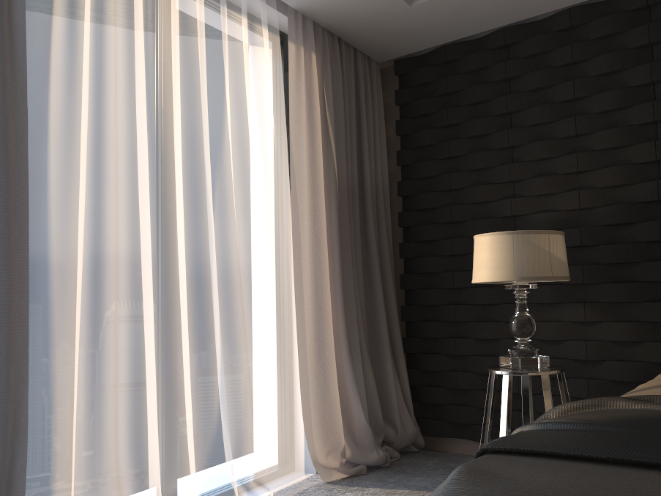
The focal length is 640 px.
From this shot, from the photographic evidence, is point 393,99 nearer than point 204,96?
No

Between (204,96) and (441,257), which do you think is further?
(441,257)

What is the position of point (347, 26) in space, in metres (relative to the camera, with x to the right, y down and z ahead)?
(0.10, -1.26, 3.69)

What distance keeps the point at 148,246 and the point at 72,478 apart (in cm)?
85

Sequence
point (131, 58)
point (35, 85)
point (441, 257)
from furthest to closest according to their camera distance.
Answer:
point (441, 257), point (131, 58), point (35, 85)

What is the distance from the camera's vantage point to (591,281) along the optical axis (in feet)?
10.6

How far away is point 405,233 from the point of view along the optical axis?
411cm

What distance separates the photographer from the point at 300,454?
11.1 ft

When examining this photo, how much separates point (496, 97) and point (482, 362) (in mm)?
1546

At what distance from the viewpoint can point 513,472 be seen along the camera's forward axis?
1386 millimetres

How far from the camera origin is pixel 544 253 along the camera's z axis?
2.81m

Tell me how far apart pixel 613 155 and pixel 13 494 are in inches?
116

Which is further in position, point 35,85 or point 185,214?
point 185,214

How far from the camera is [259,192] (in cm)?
326

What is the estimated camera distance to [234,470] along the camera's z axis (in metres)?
2.99

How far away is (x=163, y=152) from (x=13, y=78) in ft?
2.11

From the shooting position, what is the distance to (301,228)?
3.43 metres

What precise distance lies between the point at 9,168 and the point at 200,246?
0.89 meters

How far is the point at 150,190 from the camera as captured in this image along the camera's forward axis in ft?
8.81

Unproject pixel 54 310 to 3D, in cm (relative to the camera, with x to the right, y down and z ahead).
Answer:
(-91, 21, 225)

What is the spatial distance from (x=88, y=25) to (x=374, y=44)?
1.97 metres

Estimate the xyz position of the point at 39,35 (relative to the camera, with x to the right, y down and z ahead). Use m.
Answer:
(-0.97, -0.71, 2.27)

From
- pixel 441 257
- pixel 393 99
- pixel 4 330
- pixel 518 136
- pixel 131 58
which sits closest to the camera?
pixel 4 330
